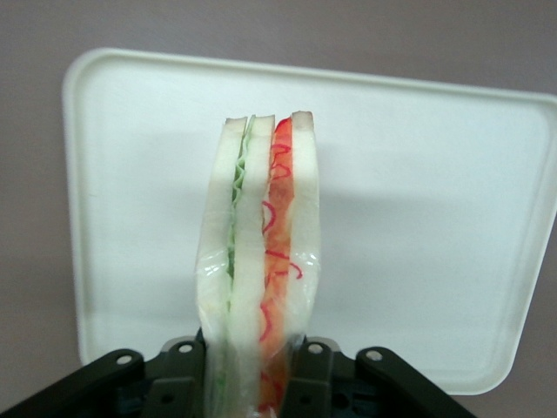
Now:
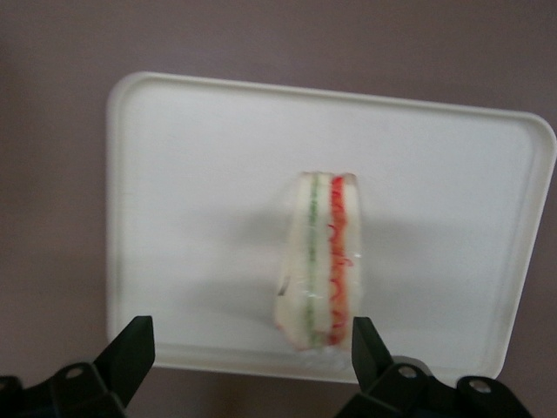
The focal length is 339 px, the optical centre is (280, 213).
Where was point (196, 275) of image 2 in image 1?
[177, 285]
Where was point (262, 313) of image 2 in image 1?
hidden
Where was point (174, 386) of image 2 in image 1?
hidden
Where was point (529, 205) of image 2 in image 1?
[543, 196]
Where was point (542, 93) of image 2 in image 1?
out of view
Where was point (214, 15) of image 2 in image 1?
out of view
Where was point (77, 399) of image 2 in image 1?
on the gripper
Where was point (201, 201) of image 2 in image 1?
[180, 201]
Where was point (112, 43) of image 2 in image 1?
[59, 9]
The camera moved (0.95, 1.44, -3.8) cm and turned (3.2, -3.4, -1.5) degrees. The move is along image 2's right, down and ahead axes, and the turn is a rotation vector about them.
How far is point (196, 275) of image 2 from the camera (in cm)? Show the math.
Same point in image 1: (177, 285)
Lens distortion: small
With the camera's turn undone = (177, 285) rotated by (-3.2, 3.4, 1.5) degrees = (195, 301)
Shift in y = 301 - 275 = 26 px
Pixels from centre = 301 - 213 = 88 px
Depth = (focal length × move down - pixels from centre × move ahead) / shift = (339 × 1.44 - 88 × (-3.8)) / 26 = (488.16 - (-334.4)) / 26 = 822.56 / 26 = 31.6 cm
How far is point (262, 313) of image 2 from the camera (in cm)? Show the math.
Same point in image 1: hidden, so can't triangulate
Estimated depth ≈ 32.2 cm
